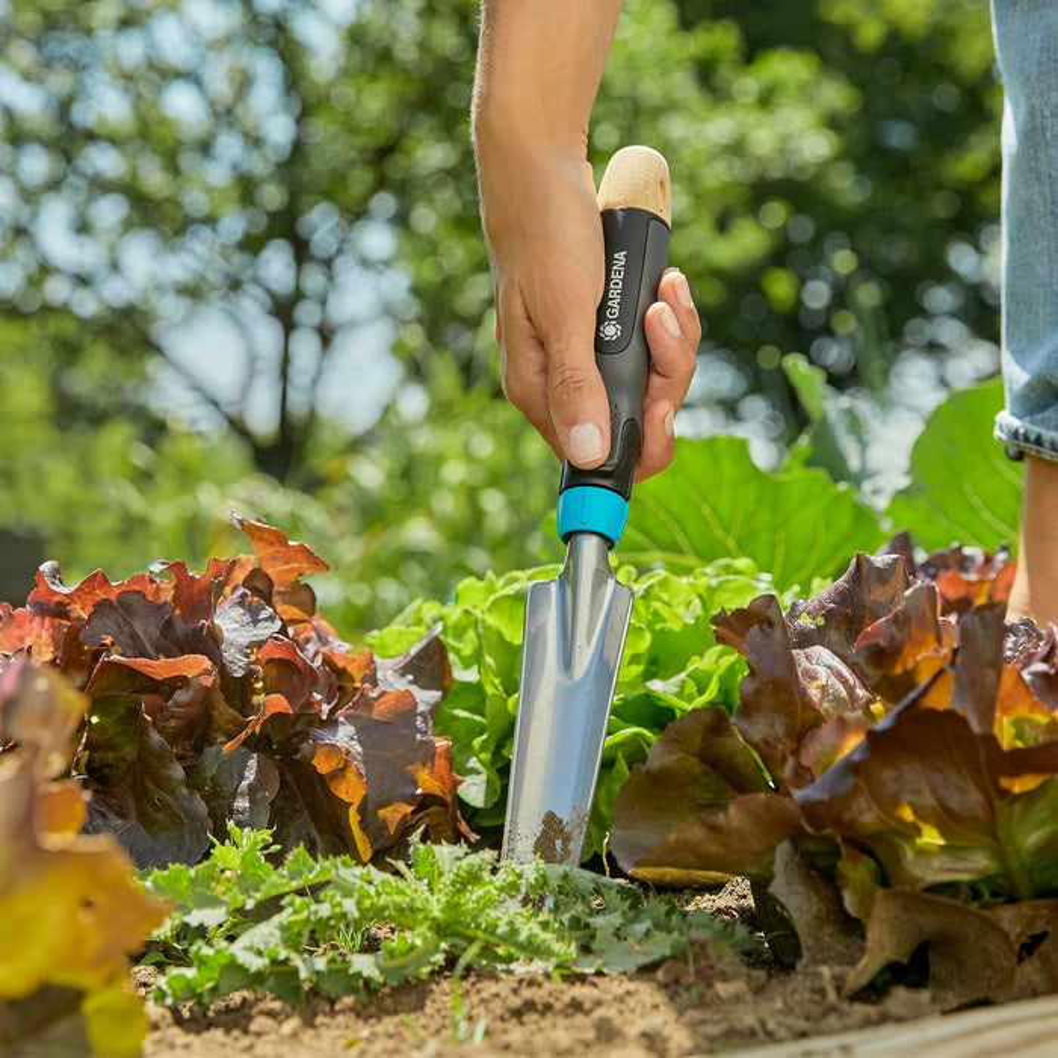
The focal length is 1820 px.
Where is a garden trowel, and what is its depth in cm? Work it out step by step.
Pixel: (588, 534)
Edges: (540, 854), (649, 153)
Apparent size = √((649 - 540)² + (854 - 153)²) = 709 px
True size ≈ 28.4 cm
Depth = focal length × true size / apparent size = 1820 × 28.4 / 709 = 72.9 cm
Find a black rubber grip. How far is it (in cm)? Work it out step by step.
Pixel: (623, 339)
Edges: (608, 487), (638, 209)
Apparent size = √((638 - 608)² + (487 - 209)²) = 280 px
True size ≈ 11.6 cm
Depth = focal length × true size / apparent size = 1820 × 11.6 / 280 = 75.4 cm
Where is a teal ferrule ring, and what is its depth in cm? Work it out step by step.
Pixel: (591, 513)
Edges: (558, 510), (627, 516)
Apparent size = √((627 - 558)² + (516 - 510)²) = 69 px
True size ≈ 2.8 cm
Depth = focal length × true size / apparent size = 1820 × 2.8 / 69 = 73.9 cm
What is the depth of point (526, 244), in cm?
73.5
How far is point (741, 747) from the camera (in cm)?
66.9
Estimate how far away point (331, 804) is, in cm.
74.0
